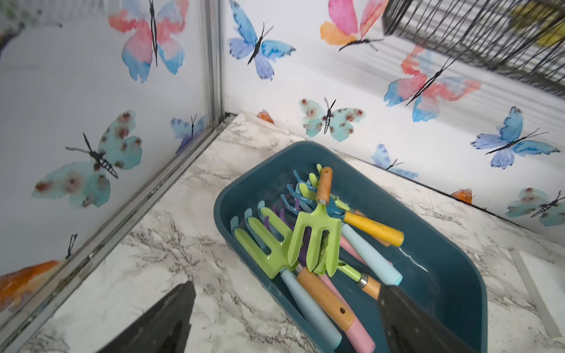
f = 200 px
Does the lime-green hand rake near 315,235 lie on the left-hand or right-hand side of the gripper? Answer: right
How much reach is still needed along the approach axis to get level with the lime-green hand rake near 315,235 (inches)? Answer: 7
